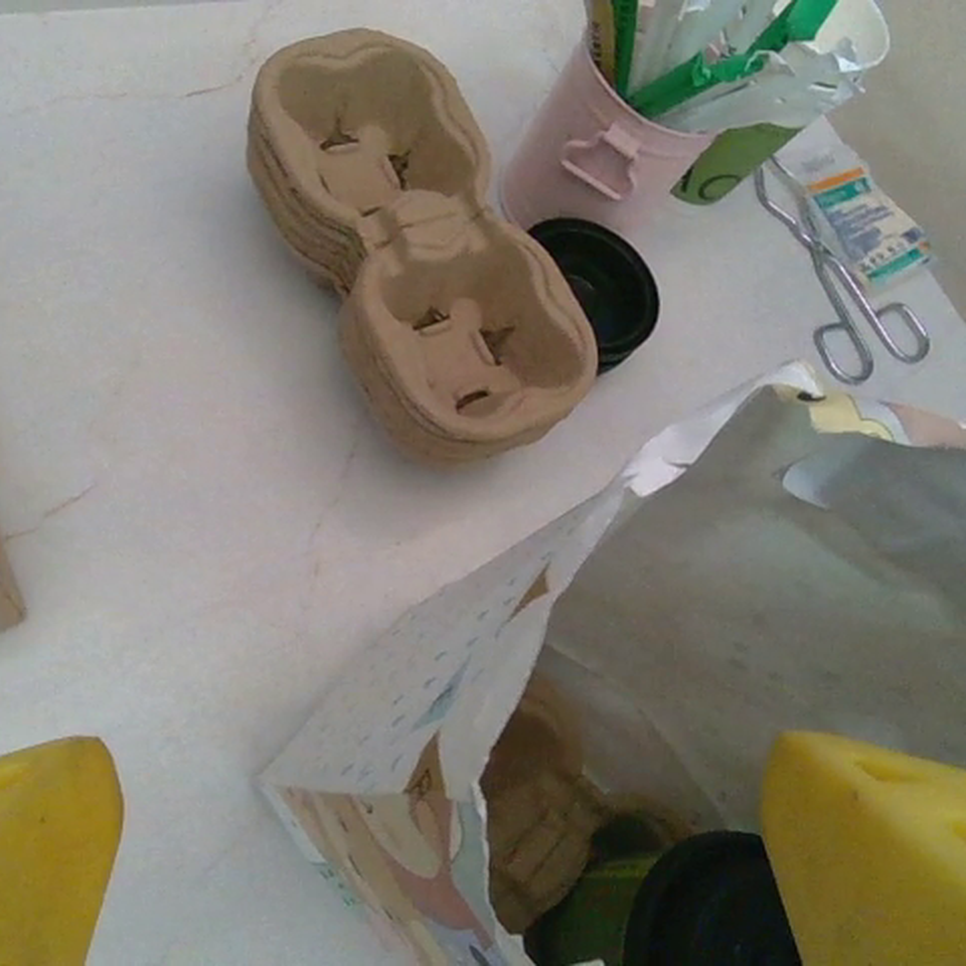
Input: How far off is the loose black lid from the hand's fingertips? (Unit: cm) Tell me briefly.
Output: The loose black lid sits 41.1 cm from the gripper's fingertips.
